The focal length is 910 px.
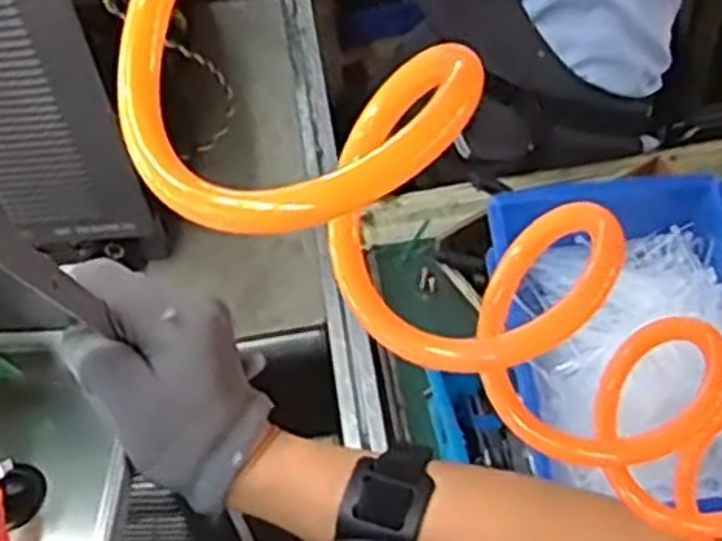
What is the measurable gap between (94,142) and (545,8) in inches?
18.12

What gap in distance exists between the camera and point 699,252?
806 mm

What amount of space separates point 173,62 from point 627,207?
46.1 centimetres

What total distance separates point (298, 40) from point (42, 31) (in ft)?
1.84

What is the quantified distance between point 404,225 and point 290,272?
0.449 ft

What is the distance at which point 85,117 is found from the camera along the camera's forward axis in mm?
849

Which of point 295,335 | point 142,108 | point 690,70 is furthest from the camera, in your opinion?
point 690,70

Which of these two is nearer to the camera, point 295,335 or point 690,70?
point 295,335

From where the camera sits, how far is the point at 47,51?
2.552ft

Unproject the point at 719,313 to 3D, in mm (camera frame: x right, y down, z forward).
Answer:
(299, 36, 747)

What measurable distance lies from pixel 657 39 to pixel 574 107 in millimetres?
110

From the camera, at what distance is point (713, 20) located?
72.95 inches

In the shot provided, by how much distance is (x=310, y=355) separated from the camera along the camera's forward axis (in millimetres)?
941

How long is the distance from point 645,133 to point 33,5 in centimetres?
67.3

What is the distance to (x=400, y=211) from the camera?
3.365ft

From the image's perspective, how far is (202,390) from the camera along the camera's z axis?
1.262 ft

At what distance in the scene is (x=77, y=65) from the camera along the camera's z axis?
2.626 ft

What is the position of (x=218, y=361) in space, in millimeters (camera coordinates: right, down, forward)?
(-61, 39, 394)

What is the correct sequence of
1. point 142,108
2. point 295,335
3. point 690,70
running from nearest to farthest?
point 142,108 < point 295,335 < point 690,70

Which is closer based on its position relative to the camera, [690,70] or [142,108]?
[142,108]

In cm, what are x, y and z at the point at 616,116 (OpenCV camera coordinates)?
(29.1, -17.5, 102.7)

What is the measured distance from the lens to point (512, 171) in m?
1.04

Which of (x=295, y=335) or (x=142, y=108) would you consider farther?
(x=295, y=335)
